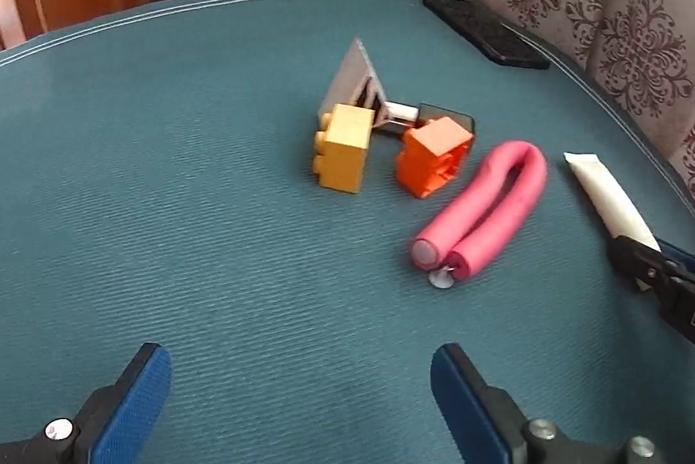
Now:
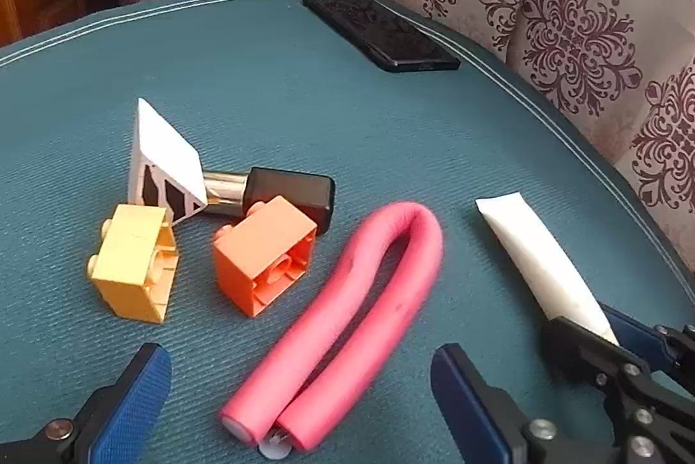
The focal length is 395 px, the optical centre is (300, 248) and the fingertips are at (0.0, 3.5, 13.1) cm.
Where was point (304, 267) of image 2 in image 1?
[454, 172]
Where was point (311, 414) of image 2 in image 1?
[473, 251]
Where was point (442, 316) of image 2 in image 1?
[544, 222]
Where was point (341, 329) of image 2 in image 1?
[487, 205]
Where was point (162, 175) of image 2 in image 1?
[374, 86]
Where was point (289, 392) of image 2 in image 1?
[459, 234]
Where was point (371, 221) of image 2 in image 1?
[501, 147]
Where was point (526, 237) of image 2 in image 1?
[600, 179]
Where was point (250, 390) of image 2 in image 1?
[433, 227]
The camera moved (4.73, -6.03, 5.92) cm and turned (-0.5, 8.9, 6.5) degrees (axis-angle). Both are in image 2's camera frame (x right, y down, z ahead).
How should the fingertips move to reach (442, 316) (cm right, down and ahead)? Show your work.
Match in image 1: (544, 222)
Lens distortion: too large to triangulate
Depth ≈ 16.1 cm
Right of the camera ≈ 6.1 cm
Down from the camera ≈ 2.9 cm
From the fingertips = (right, down, depth) - fingertips = (6.1, 2.9, 16.1) - (0.0, 3.5, 13.1) = (6.1, -0.6, 3.0) cm
If I closed now, would that point be between the fingertips? no
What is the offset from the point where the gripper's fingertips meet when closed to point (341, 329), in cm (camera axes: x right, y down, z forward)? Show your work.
Match in image 1: (487, 205)
Lens distortion: large, but it mostly cancels out here
With the camera's turn undone = (487, 205) rotated by (0.5, -8.9, -6.5) degrees = (411, 188)
Disparity in y = 188 - 329 = -141 px
Pixels from centre = 188 - 248 = -60 px
Depth = (focal length · move down - pixels from centre · move ahead) / disparity = (395 · (-6.03) - (-60) · 5.92) / (-141) = (-2381.85 - (-355.2)) / (-141) = -2026.65 / (-141) = 14.4 cm
Right of the camera = (x - centre x) · depth / focal length = (341 - 300) · 14.4 / 395 = 1.5 cm
Down from the camera = (y - centre y) · depth / focal length = (329 - 248) · 14.4 / 395 = 3.0 cm
From the fingertips = (right, down, depth) - fingertips = (1.5, 3.0, 14.4) - (0.0, 3.5, 13.1) = (1.5, -0.5, 1.3) cm
If I closed now, would that point be between the fingertips? maybe
